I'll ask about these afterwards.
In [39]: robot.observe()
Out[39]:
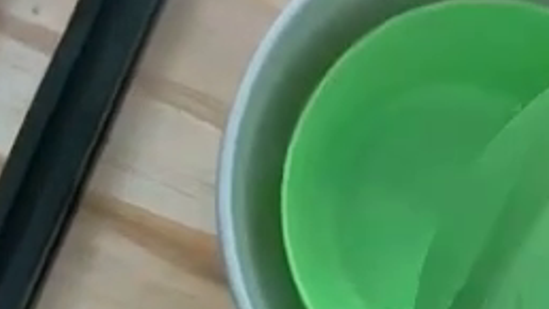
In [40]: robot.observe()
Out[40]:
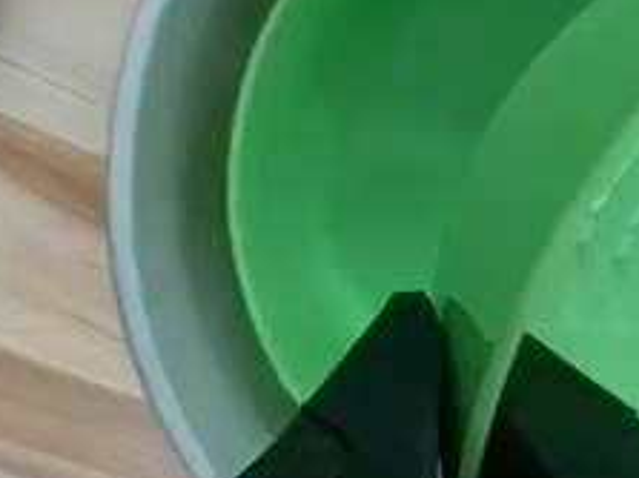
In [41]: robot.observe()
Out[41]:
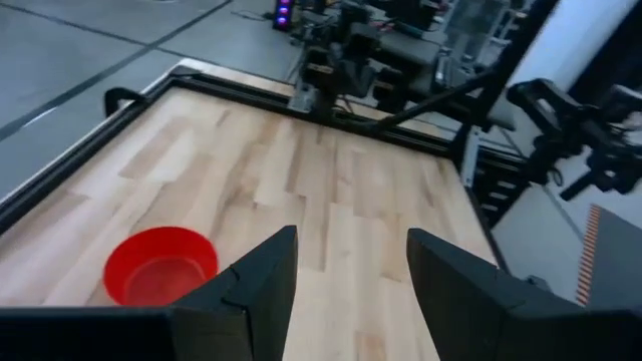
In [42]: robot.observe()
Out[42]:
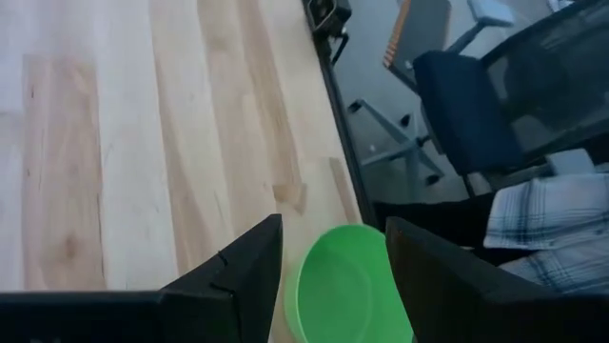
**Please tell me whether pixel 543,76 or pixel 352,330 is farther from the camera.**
Pixel 543,76

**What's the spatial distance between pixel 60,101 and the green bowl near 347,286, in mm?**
288 mm

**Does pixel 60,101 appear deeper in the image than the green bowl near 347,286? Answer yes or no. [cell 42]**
No

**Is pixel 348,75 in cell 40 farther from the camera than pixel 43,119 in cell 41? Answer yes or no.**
No

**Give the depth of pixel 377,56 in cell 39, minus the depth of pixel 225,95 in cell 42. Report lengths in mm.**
-106 mm

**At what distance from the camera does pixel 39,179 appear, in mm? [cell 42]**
210 mm

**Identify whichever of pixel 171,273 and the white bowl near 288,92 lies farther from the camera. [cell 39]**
Pixel 171,273

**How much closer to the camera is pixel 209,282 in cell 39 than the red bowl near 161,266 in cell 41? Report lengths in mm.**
158 mm

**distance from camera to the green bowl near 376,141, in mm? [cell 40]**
181 mm

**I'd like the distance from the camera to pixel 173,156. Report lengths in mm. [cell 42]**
265 mm

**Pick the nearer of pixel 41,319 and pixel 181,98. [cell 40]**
Pixel 181,98

